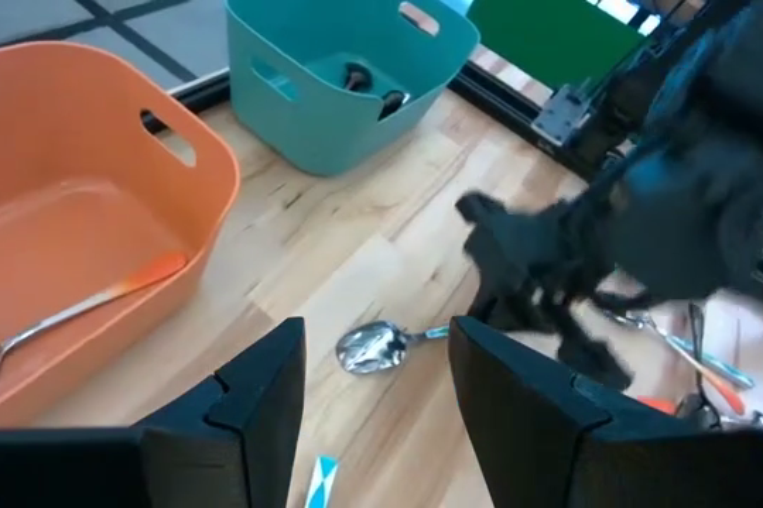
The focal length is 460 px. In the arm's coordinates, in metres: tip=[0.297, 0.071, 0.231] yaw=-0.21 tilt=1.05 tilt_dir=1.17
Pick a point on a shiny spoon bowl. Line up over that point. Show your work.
Shiny spoon bowl: at (370, 347)
Where the gripper would land: below the image
Gap right in the image ≈ 0.090 m
Gap up in the image ≈ 0.123 m
Image right, in the arm's axes = (cos(yaw), sin(yaw)) = (cos(-0.21), sin(-0.21)) = (0.978, -0.208)
Image up, in the arm's axes = (-sin(yaw), cos(yaw)) = (0.208, 0.978)
Move = gap right × image right + gap up × image up = 0.090 × (0.978, -0.208) + 0.123 × (0.208, 0.978) = (0.114, 0.102) m
Goal = tip + move = (0.297, 0.071) + (0.114, 0.102) = (0.411, 0.173) m
Length of the move = √(0.114² + 0.102²) = 0.153 m
Lined up already (within 0.02 m)? 0.153 ≥ 0.02, so no
